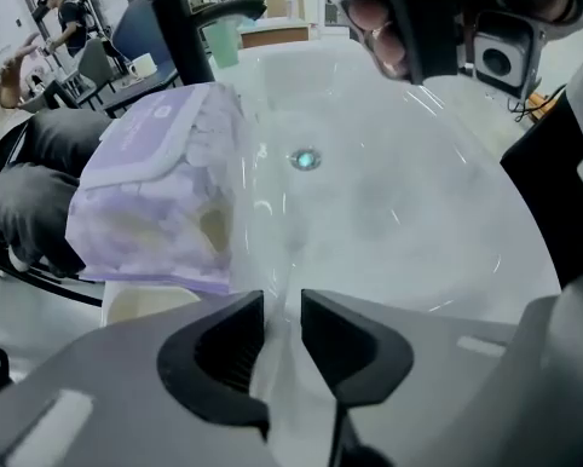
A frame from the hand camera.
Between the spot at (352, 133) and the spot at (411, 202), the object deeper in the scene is the spot at (352, 133).
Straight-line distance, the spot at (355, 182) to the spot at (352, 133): 12.1 centimeters.
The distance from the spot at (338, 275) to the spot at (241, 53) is 52.8 centimeters.
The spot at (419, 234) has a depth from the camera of 27.2 centimeters.
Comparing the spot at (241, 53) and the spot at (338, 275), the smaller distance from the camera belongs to the spot at (338, 275).
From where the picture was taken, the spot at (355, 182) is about 30.7 centimeters away.
